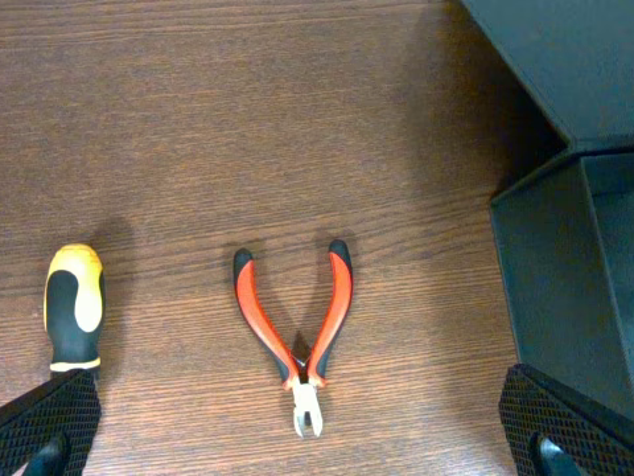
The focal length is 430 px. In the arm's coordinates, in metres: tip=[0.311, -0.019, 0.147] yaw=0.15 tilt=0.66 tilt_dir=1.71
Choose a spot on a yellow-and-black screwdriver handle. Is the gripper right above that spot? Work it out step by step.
Yellow-and-black screwdriver handle: at (73, 302)
Spot straight below the gripper: (298, 354)
Offset right in the image ~ -0.116 m
Offset up in the image ~ 0.027 m
Image right, in the arm's axes = (cos(yaw), sin(yaw)) = (cos(0.15), sin(0.15)) = (0.989, 0.149)
Image up, in the arm's axes = (-sin(yaw), cos(yaw)) = (-0.149, 0.989)
Move = offset right * image right + offset up * image up = -0.116 * (0.989, 0.149) + 0.027 * (-0.149, 0.989) = (-0.119, 0.009) m
Goal = tip + move = (0.311, -0.019) + (-0.119, 0.009) = (0.192, -0.010) m
Distance to move = sqrt((-0.119)**2 + 0.009**2) = 0.119 m
Lined up (within 0.02 m)? 0.119 >= 0.02, so no
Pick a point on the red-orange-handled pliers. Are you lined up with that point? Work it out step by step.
Red-orange-handled pliers: at (303, 382)
Spot straight below the gripper: (298, 354)
Offset right in the image ~ 0.003 m
Offset up in the image ~ -0.015 m
Image right, in the arm's axes = (cos(yaw), sin(yaw)) = (cos(0.15), sin(0.15)) = (0.989, 0.149)
Image up, in the arm's axes = (-sin(yaw), cos(yaw)) = (-0.149, 0.989)
Move = offset right * image right + offset up * image up = 0.003 * (0.989, 0.149) + (-0.015) * (-0.149, 0.989) = (0.005, -0.014) m
Goal = tip + move = (0.311, -0.019) + (0.005, -0.014) = (0.316, -0.033) m
Distance to move = sqrt(0.005**2 + (-0.014)**2) = 0.015 m
Lined up (within 0.02 m)? 0.015 < 0.02, so yes
